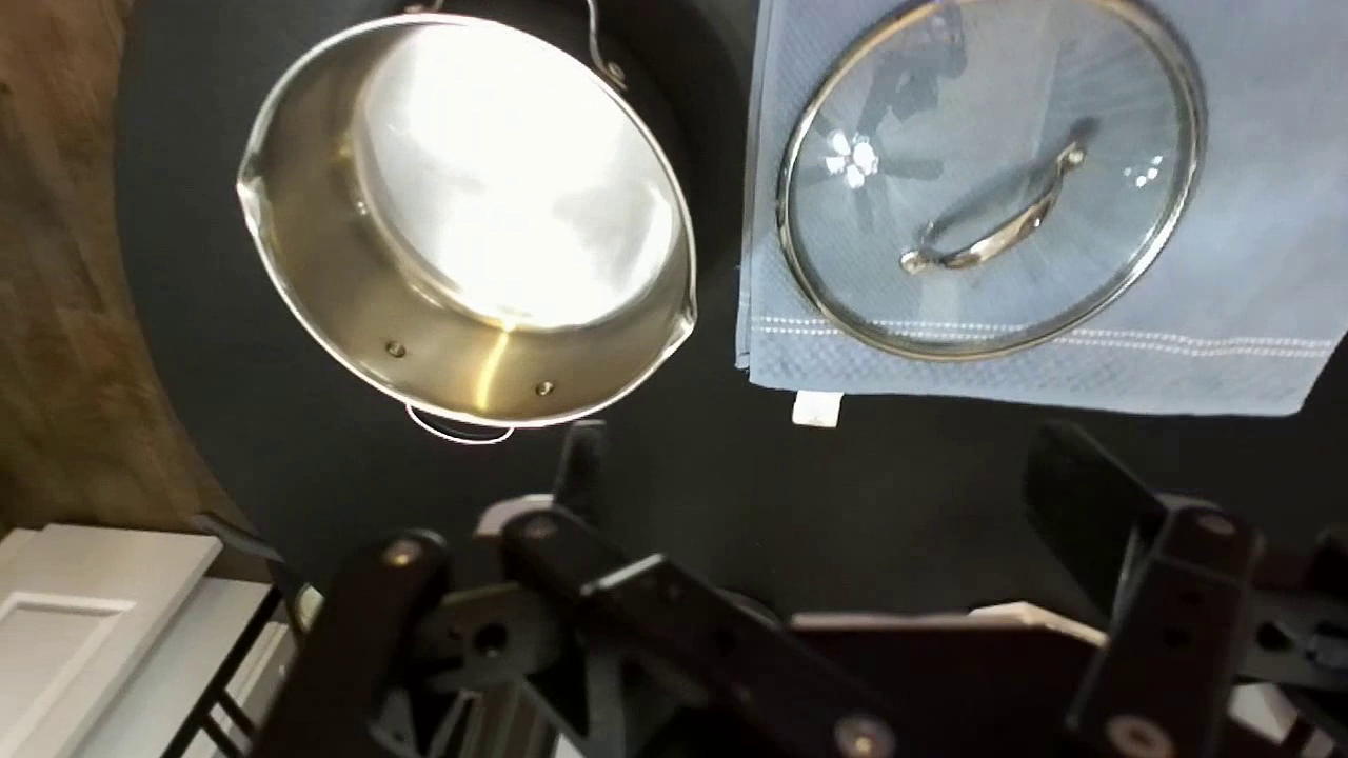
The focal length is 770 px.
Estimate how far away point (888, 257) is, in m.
0.532
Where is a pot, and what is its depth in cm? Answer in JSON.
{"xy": [460, 193], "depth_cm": 53.5}
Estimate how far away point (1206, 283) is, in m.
0.516
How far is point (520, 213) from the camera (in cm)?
54.0
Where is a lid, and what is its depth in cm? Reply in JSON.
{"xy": [990, 170], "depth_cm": 48.7}
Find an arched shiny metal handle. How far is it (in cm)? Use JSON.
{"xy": [1017, 227], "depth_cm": 43.9}
